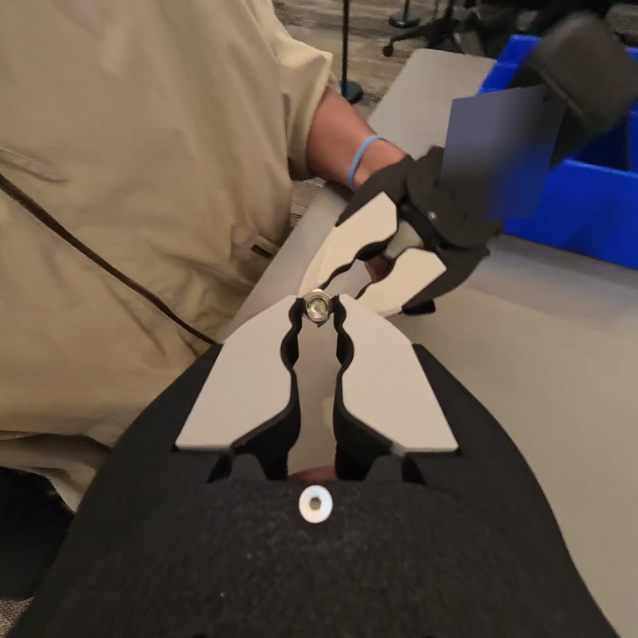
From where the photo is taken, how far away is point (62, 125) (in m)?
0.18

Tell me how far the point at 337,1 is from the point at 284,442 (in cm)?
366.9

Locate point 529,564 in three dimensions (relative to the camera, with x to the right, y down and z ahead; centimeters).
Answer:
(3.3, 3.9, 4.3)

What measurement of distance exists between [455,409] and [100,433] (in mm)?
316

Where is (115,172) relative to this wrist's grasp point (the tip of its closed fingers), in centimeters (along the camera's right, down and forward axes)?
(-15.9, -10.5, 6.7)

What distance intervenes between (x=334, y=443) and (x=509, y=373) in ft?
0.60

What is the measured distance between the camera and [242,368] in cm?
8.4

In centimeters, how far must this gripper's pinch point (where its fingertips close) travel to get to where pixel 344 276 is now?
18.2

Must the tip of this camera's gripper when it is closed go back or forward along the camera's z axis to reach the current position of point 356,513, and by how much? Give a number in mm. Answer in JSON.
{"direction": "back", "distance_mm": 95}

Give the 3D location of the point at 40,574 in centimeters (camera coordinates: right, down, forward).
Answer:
(-26.9, 24.7, 25.8)

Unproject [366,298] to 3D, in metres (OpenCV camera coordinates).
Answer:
(0.031, -0.013, 0.175)

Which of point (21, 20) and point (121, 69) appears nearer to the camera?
point (21, 20)

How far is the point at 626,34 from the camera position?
63.38 inches

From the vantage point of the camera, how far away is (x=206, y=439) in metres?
0.06

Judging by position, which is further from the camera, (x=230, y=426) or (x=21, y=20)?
(x=21, y=20)

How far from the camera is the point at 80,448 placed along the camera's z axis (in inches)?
10.30

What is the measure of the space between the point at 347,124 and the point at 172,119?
206mm

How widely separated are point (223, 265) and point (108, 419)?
0.637 ft

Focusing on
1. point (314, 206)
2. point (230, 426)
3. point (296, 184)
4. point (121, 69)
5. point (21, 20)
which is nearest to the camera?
point (230, 426)

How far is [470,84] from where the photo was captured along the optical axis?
0.46m

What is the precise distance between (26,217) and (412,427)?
265 millimetres

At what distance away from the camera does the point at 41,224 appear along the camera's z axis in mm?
188

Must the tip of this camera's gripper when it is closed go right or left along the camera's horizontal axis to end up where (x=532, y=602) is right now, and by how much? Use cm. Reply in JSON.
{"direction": "right", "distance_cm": 3.1}

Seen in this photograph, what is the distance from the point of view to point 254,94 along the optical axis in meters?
0.26

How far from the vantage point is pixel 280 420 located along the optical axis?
69mm

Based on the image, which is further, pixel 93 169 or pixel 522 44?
pixel 522 44

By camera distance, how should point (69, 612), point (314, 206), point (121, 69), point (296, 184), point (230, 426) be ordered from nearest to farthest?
1. point (69, 612)
2. point (230, 426)
3. point (121, 69)
4. point (314, 206)
5. point (296, 184)
